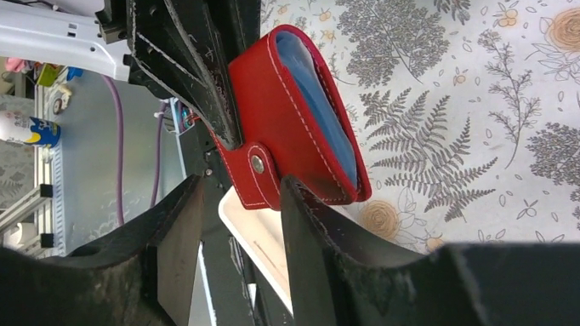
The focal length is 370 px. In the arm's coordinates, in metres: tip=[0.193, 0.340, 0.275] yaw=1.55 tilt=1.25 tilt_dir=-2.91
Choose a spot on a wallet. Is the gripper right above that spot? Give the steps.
Wallet: at (301, 143)
Going straight down, the gripper lands at: (411, 217)
Offset right in the image ~ 0.022 m, ignoring height (the point only appears left of the landing spot because of the viewpoint)
Offset up in the image ~ 0.014 m
Image right, in the arm's axes = (cos(yaw), sin(yaw)) = (cos(1.55), sin(1.55)) = (0.021, 1.000)
Image up, in the arm's axes = (-sin(yaw), cos(yaw)) = (-1.000, 0.021)
Move = offset right * image right + offset up * image up = 0.022 * (0.021, 1.000) + 0.014 * (-1.000, 0.021) = (-0.014, 0.022) m
Target = tip + move = (0.193, 0.340) + (-0.014, 0.022) = (0.179, 0.362) m
Distance to move = sqrt((-0.014)**2 + 0.022**2) = 0.026 m
Lined up (within 0.02 m)? 0.026 >= 0.02, so no
